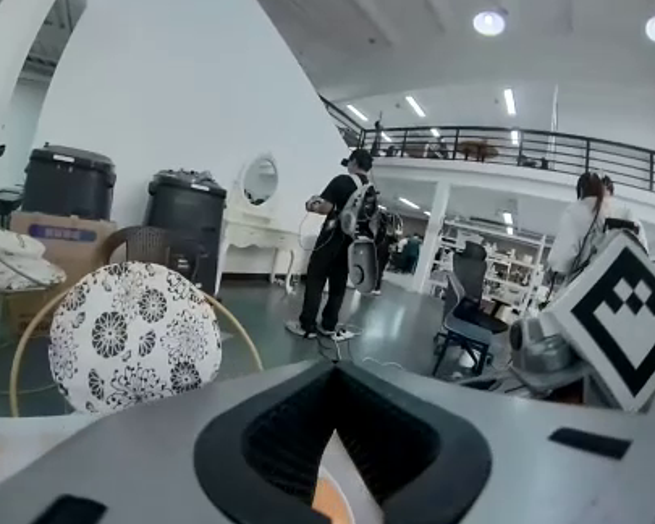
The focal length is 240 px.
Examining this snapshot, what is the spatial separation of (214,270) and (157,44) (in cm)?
207.0

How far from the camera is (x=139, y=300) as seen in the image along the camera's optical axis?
0.485 m

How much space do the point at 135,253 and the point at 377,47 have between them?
6978 millimetres

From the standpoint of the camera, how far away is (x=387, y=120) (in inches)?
303.09

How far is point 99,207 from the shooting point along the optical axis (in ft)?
3.790

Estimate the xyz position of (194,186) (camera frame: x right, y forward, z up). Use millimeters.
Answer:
(-894, 1474, 497)

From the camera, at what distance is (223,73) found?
189.8cm

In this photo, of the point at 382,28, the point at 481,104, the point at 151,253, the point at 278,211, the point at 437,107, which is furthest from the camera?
the point at 437,107

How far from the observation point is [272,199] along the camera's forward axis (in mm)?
2793

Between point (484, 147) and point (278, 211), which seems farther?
point (484, 147)

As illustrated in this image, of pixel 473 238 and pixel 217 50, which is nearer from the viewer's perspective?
pixel 217 50

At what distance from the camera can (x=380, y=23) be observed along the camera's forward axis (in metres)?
4.105

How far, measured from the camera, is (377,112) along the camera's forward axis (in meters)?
7.406

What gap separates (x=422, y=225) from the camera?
7.570 meters

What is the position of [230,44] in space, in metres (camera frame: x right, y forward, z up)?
(-0.979, 1.811, 2.162)

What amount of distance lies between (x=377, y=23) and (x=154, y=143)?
5764 mm

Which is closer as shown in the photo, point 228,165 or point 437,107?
point 228,165

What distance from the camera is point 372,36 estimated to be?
4.538 m

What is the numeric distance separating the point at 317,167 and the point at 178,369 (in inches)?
122.07

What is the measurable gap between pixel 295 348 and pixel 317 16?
697.1 cm

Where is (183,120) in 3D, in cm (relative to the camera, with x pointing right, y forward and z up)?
(-131.2, 181.3, 126.8)

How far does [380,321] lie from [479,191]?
11.631 feet

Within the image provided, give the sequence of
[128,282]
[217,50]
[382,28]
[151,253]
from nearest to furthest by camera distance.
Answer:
[128,282], [151,253], [217,50], [382,28]
